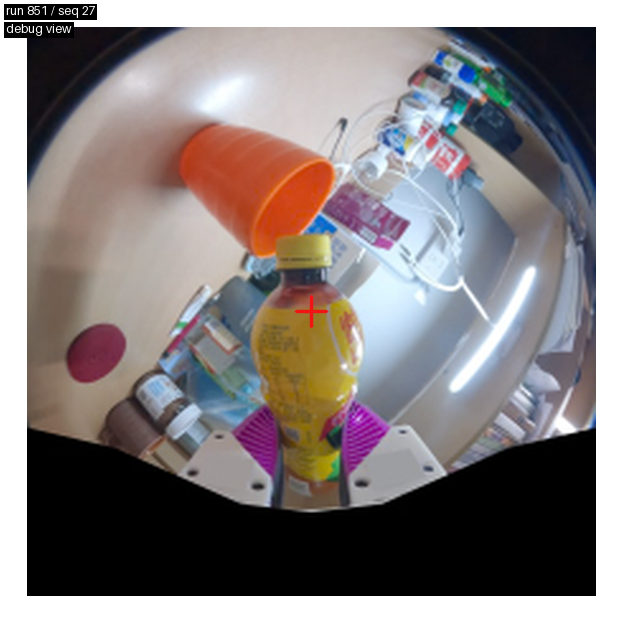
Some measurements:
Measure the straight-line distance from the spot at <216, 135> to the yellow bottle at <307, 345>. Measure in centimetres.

Around 14.3 centimeters, point to point.

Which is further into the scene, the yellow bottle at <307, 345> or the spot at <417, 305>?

the spot at <417, 305>

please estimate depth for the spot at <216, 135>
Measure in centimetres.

Looks like 9.9 centimeters.

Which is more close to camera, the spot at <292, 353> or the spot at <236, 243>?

Should be the spot at <292, 353>.

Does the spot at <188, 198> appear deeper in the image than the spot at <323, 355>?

Yes

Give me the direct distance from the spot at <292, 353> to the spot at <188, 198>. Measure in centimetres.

It comes to 16.8 centimeters.

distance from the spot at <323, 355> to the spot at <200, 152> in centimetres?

It's about 14.2 centimeters.

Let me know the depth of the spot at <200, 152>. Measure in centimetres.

About 10.1 centimeters from the camera.

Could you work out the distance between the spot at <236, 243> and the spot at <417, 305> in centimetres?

Approximately 50.5 centimeters.

